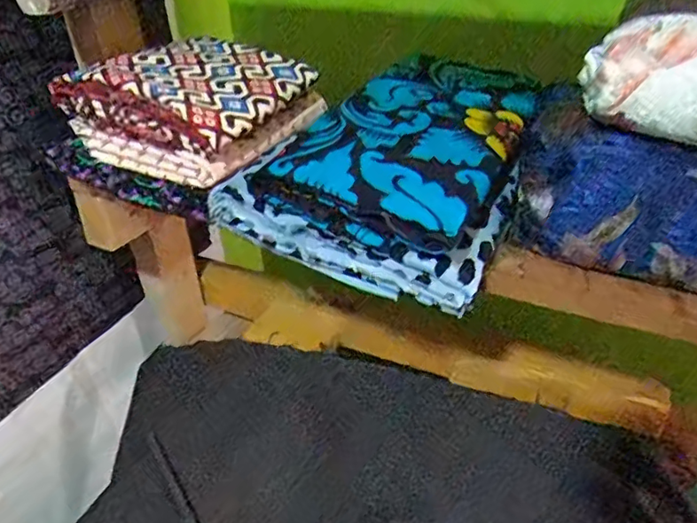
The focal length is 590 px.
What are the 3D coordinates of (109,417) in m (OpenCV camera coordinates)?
(-0.312, 0.205, 0.770)

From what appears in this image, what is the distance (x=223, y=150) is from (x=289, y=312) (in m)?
0.295

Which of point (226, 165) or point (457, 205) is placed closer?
point (457, 205)

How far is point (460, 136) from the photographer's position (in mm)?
436

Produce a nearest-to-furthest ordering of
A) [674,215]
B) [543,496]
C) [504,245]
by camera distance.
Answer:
1. [674,215]
2. [504,245]
3. [543,496]

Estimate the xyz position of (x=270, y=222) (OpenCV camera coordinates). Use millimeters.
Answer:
(-55, -28, 416)

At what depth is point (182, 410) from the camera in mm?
580

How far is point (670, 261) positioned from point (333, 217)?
0.214 metres

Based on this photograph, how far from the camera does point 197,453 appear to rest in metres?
0.546

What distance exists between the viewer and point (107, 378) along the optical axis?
75.6 centimetres

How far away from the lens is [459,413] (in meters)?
0.542

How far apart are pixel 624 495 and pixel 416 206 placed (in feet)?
1.014

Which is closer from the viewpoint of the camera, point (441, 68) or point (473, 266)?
point (473, 266)

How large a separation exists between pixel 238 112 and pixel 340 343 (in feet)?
1.087

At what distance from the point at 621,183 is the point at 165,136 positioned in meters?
0.323

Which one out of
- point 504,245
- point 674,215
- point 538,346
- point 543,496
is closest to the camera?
point 674,215

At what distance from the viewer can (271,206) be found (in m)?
0.412

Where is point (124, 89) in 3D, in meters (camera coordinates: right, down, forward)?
(-0.171, -0.132, 0.449)

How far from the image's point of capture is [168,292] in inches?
28.08

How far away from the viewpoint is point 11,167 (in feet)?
1.859

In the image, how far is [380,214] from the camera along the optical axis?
376 millimetres

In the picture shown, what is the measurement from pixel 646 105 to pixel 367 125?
190 millimetres
